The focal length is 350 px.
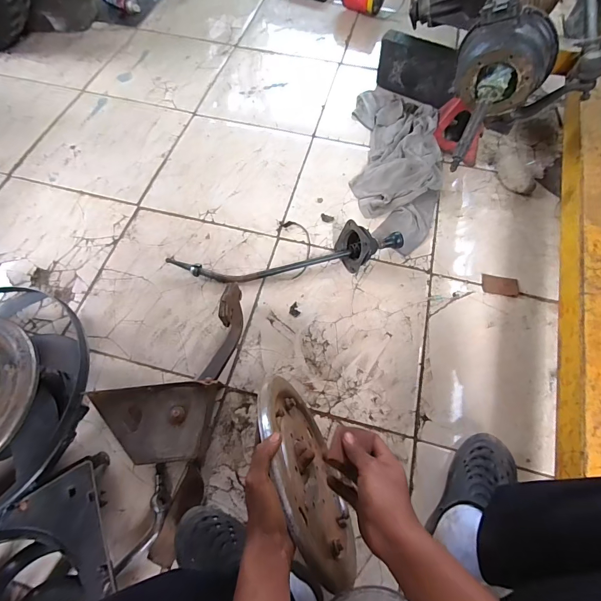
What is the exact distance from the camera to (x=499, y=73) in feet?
2.307

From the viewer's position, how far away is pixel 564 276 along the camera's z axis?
73.0cm

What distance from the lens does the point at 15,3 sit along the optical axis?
0.964 metres

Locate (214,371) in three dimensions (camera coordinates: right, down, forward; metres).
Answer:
(-0.171, 0.141, 0.705)

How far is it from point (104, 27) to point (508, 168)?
4.502 feet

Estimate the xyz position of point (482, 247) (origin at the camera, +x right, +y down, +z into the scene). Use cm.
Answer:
(46.5, -13.7, 89.8)

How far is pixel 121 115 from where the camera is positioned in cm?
101.6

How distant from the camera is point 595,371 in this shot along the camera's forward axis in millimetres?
604

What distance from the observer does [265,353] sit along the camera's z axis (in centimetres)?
77.9

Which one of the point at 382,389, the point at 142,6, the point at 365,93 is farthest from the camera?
the point at 142,6

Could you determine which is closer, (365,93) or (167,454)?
(167,454)

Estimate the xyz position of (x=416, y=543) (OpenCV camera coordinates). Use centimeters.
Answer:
(11.5, 24.1, 36.0)

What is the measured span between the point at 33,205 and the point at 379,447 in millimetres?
999

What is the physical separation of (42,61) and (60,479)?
4.052 ft

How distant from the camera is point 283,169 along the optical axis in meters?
0.985

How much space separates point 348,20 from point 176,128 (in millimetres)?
791

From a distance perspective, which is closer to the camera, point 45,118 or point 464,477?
point 464,477

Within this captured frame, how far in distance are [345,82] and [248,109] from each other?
330 mm

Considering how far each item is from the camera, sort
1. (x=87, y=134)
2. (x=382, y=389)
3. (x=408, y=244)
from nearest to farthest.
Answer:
(x=382, y=389), (x=408, y=244), (x=87, y=134)

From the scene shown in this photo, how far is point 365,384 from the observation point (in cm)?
75.3

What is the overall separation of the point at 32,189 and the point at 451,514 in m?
1.188

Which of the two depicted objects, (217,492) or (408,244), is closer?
(217,492)

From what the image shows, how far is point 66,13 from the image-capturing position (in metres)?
1.108
